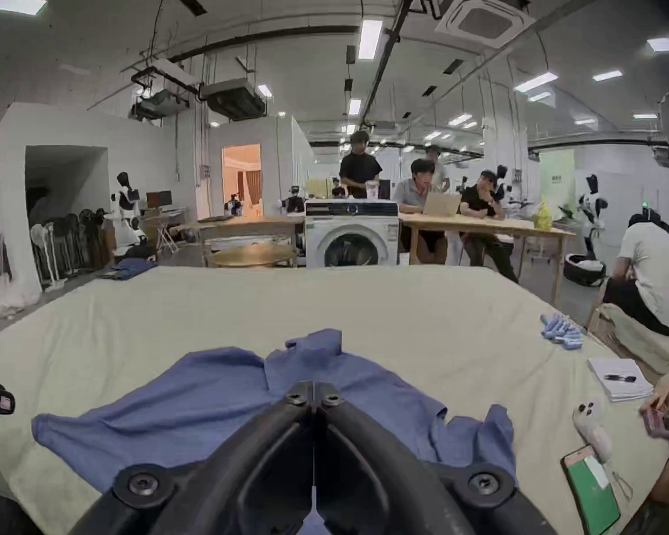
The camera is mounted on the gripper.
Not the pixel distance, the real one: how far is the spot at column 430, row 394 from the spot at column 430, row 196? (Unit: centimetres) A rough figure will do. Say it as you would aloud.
one hundred sixty-eight centimetres
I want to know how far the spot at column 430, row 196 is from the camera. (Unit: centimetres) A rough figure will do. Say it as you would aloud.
one hundred seventy-five centimetres
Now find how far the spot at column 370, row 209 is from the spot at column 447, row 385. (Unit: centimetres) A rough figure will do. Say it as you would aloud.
one hundred twenty-three centimetres
